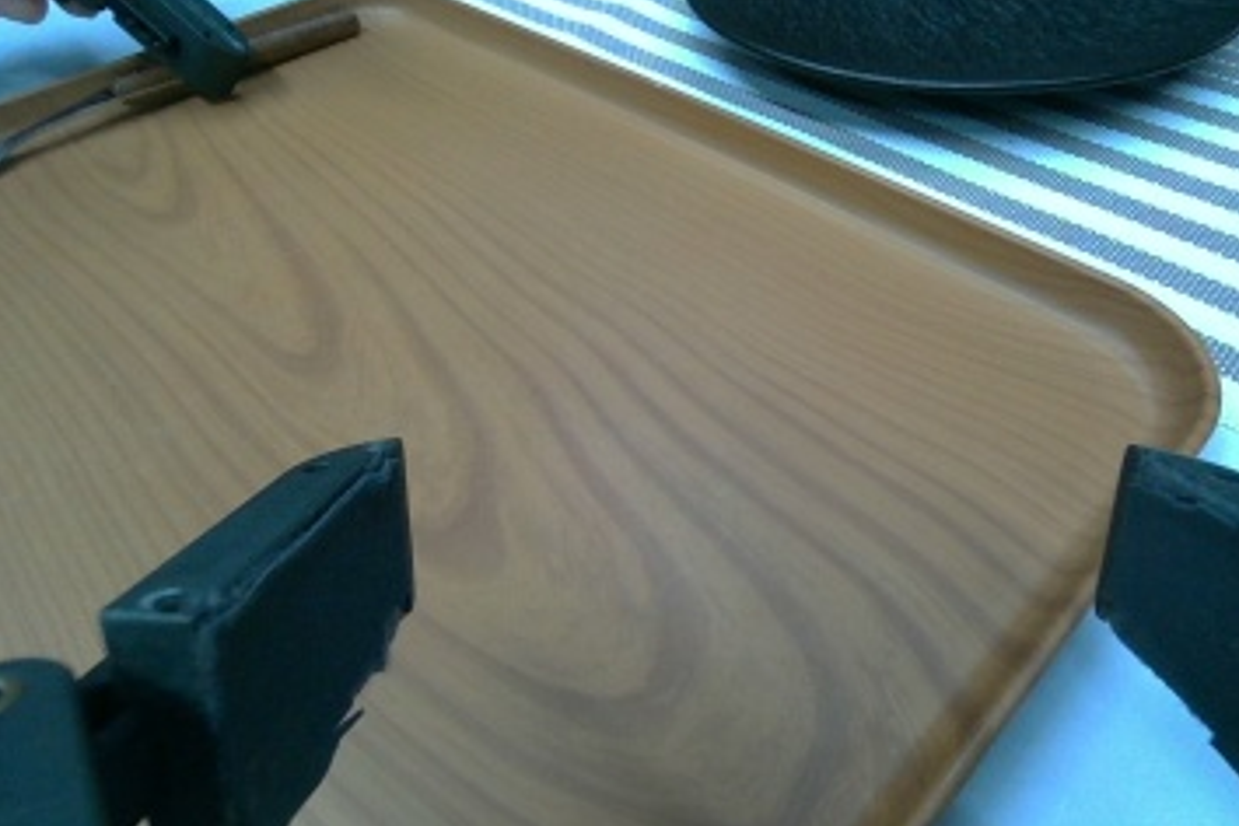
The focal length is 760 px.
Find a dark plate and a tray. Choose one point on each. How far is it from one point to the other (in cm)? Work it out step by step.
Dark plate: at (883, 40), depth ≈ 28.5 cm
Tray: at (768, 404), depth ≈ 17.5 cm
Difference in the image plane ≈ 14.9 cm
Depth difference = 28.5 - 17.5 = 11.0 cm
Distance = √(difference in the image plane² + depth difference²) = √(14.9² + 11.0²) = 18.5 cm
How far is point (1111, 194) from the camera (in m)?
0.227
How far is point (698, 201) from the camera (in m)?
0.230
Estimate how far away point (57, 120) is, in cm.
28.6
